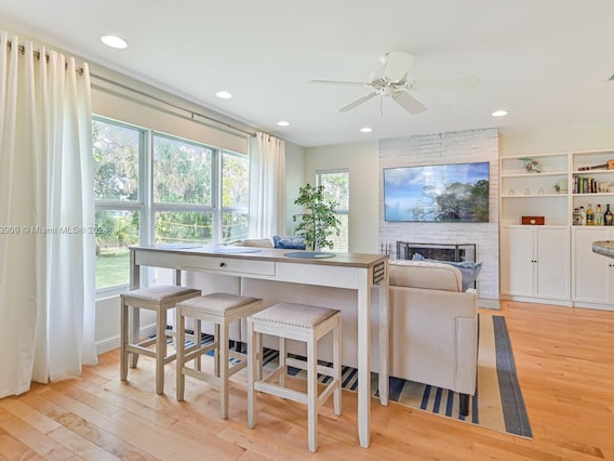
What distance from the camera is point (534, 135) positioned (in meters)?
4.55

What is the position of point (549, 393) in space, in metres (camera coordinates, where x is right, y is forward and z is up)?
(1.61, 2.12, -1.08)

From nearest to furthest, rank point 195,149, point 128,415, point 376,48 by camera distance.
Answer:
1. point 128,415
2. point 376,48
3. point 195,149

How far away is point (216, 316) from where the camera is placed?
6.37 ft

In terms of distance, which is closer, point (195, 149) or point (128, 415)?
point (128, 415)

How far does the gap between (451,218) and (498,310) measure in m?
1.41

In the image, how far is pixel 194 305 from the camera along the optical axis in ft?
6.64

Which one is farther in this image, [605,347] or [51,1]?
[605,347]

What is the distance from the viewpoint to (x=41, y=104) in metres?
2.29

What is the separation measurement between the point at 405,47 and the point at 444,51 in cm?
31

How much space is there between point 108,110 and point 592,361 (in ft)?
14.8

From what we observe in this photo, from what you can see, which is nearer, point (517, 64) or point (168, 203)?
point (517, 64)

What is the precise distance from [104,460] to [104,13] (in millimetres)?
2512

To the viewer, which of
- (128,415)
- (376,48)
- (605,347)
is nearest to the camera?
(128,415)

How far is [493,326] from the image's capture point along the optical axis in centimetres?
349

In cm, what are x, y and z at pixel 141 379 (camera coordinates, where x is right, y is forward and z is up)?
(-119, 238, -107)

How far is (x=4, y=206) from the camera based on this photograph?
2111 mm

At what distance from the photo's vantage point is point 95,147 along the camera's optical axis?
2.87 m

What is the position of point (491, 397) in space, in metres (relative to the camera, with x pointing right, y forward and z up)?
(1.20, 2.09, -1.09)

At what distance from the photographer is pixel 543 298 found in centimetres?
439

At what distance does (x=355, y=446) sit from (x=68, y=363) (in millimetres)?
2101

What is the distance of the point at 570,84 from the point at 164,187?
410 cm

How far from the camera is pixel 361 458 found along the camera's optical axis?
1.57 m
